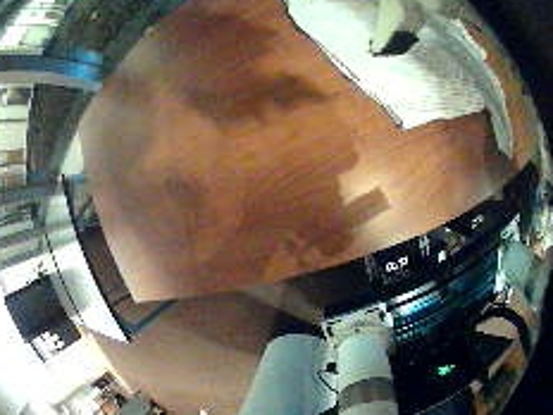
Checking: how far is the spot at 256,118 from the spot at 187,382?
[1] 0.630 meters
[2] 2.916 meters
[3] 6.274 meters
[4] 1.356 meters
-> [2]
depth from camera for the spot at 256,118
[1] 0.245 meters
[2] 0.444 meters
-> [1]
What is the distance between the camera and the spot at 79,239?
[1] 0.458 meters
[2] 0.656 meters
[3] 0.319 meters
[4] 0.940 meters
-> [1]
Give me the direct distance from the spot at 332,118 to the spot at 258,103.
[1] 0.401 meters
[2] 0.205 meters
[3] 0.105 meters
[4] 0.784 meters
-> [3]
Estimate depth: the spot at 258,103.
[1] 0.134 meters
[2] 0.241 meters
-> [2]
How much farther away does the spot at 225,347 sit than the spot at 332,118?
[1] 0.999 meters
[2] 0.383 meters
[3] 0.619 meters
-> [1]
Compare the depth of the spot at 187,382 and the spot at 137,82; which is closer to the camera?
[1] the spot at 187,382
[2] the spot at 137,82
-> [2]
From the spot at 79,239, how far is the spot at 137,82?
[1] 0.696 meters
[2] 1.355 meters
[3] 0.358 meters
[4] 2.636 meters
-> [1]
